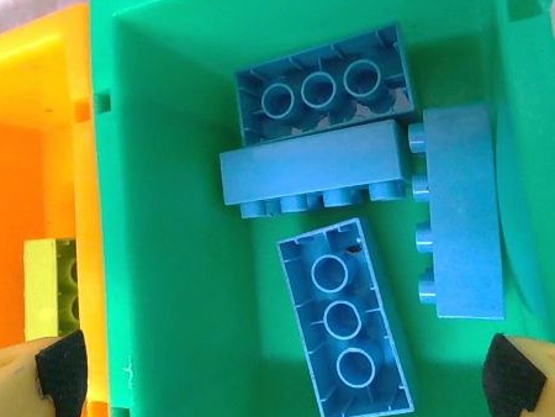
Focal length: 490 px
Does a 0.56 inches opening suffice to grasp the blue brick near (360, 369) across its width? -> No
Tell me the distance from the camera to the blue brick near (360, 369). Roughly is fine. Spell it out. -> Six inches
